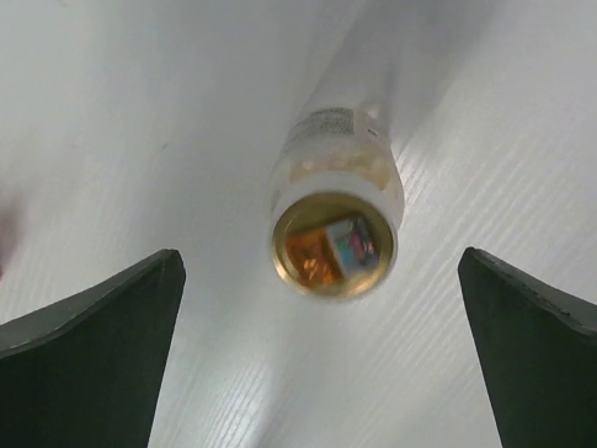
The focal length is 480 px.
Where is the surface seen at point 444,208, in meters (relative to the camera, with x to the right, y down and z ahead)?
(0.073, -0.008, 0.237)

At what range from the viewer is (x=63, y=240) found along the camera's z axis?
26.2cm

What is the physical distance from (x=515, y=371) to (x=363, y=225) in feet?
0.18

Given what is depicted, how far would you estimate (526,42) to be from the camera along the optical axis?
0.20 meters

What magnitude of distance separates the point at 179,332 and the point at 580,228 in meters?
0.22

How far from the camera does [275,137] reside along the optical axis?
228 millimetres

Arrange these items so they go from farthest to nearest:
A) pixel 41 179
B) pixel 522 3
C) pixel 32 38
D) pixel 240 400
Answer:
pixel 240 400 > pixel 41 179 > pixel 32 38 > pixel 522 3

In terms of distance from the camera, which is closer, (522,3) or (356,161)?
(356,161)

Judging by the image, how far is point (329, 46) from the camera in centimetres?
20.9

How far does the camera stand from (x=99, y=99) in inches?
8.96

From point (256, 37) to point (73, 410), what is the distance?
0.554ft

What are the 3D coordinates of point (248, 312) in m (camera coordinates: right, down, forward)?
(-0.028, 0.049, 0.272)

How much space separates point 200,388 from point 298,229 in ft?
0.64

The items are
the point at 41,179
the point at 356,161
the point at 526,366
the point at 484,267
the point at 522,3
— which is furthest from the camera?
the point at 41,179

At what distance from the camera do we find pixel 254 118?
22.6 cm

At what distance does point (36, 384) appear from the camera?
0.253ft

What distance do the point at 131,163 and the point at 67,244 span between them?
0.06 m

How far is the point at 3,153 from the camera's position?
0.800ft

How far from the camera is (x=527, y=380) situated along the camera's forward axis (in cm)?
10.1

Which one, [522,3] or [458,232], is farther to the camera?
[458,232]

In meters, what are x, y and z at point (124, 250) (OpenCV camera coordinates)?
(-0.092, 0.014, 0.262)

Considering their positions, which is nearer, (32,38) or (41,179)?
(32,38)

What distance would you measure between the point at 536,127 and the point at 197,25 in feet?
0.53
